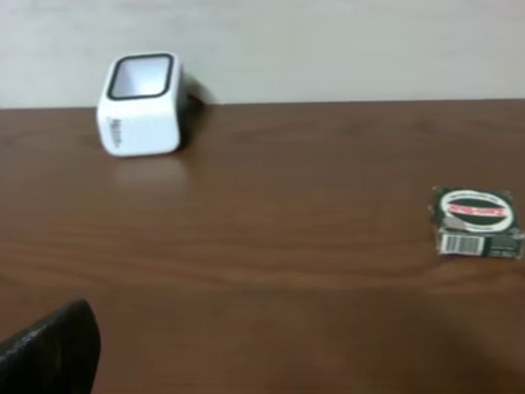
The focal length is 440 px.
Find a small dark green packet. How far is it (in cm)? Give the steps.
Pixel: (477, 230)
Opposite edges: (433, 220), (518, 224)
Apparent span = √((518 - 433)² + (224 - 220)²) = 85 px
Actual span ≈ 6.4 cm
Depth = focal length × actual span / apparent span = 440 × 6.4 / 85 = 33.1 cm
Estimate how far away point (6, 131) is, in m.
0.582
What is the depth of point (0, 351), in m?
0.070
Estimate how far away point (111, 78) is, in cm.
50.4
